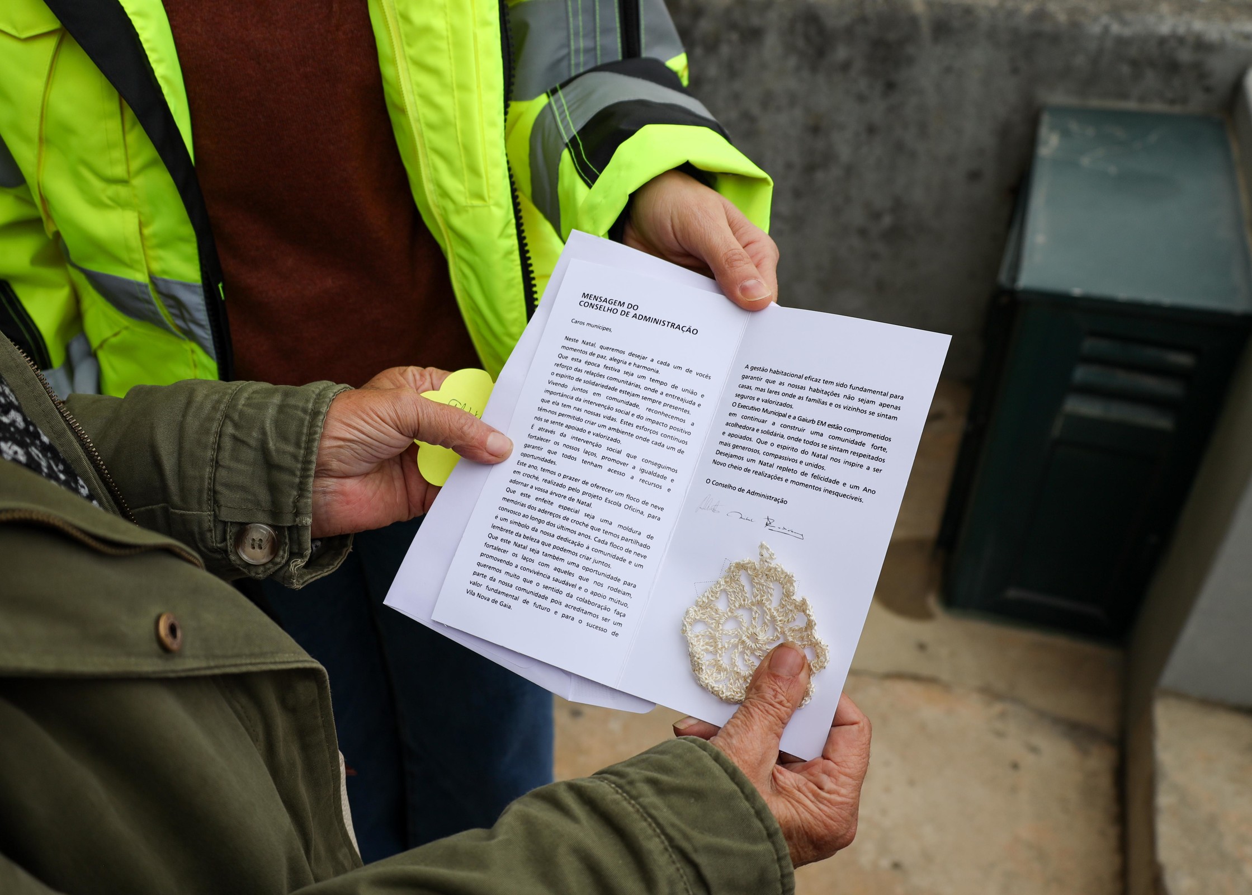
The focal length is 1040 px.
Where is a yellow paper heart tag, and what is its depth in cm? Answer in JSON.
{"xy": [452, 396], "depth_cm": 53.3}
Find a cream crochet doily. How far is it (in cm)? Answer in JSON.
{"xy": [747, 626], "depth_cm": 46.9}
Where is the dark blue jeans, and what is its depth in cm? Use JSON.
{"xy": [413, 707], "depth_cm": 70.2}
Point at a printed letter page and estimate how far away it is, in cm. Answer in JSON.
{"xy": [794, 495], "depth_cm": 47.0}
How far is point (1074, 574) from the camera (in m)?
1.00
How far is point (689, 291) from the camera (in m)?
0.52
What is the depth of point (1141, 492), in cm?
92.6
